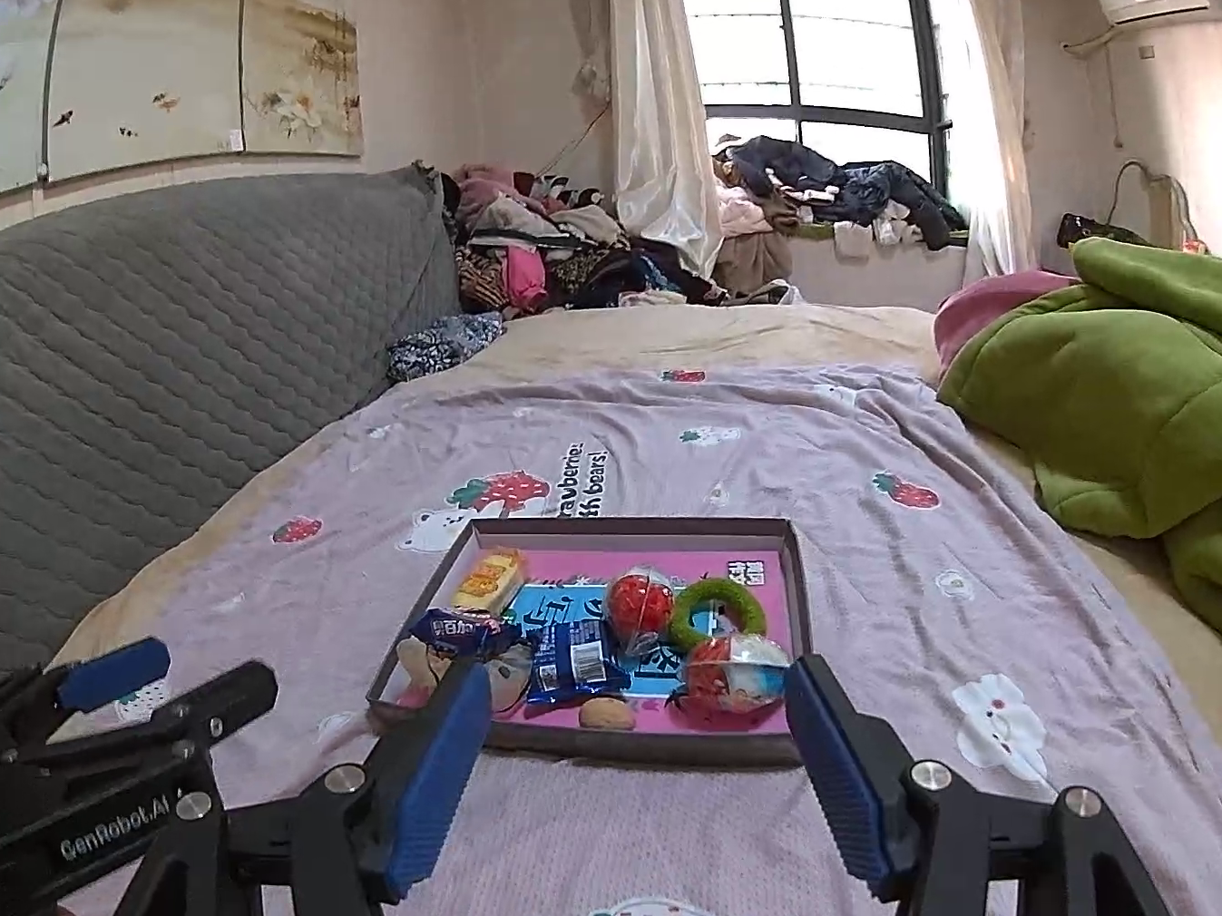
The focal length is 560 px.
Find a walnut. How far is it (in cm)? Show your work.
Pixel: (602, 714)
Endpoints: (578, 714), (634, 714)
Size in pixels = 634 - 578 = 56 px
Physical size: about 3.5 cm
Depth = focal length * physical size / size in pixels = 560 * 3.5 / 56 = 35.0 cm
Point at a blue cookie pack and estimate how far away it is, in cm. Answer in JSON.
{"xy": [462, 634], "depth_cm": 35.5}
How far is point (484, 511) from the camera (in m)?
0.59
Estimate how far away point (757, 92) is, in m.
2.52
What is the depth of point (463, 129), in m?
2.02
